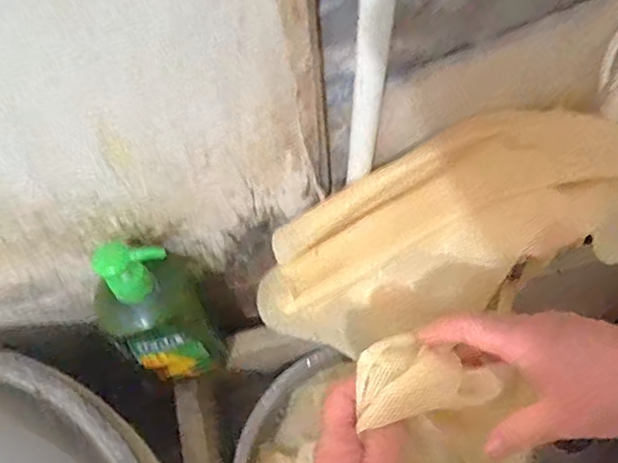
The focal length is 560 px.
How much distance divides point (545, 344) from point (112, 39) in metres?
0.300

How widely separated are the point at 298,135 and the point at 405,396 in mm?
214

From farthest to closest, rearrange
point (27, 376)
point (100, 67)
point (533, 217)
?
point (27, 376)
point (533, 217)
point (100, 67)

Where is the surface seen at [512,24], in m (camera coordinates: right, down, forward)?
(0.153, -0.156, 0.413)

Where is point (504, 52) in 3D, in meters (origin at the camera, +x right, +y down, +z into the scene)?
(0.154, -0.141, 0.434)

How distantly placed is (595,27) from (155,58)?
0.332 meters

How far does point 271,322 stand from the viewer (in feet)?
1.972

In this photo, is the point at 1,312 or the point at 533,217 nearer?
the point at 533,217

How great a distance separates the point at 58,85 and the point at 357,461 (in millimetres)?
292

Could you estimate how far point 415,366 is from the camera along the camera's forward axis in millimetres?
354

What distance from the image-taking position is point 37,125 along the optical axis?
0.382m

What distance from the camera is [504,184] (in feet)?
1.390

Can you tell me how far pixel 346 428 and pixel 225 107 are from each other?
0.234 metres

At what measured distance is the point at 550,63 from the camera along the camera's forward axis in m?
0.448

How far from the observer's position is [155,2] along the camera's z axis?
316mm

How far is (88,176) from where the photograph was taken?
1.441 feet

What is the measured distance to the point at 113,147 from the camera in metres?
0.416

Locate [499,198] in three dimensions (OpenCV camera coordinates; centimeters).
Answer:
(14.6, -2.5, 42.4)

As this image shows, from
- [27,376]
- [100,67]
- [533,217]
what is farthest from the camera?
[27,376]

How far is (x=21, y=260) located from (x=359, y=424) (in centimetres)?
35.1

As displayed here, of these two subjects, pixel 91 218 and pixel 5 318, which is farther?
pixel 5 318

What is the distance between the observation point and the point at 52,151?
16.00 inches

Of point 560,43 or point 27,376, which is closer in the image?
point 560,43
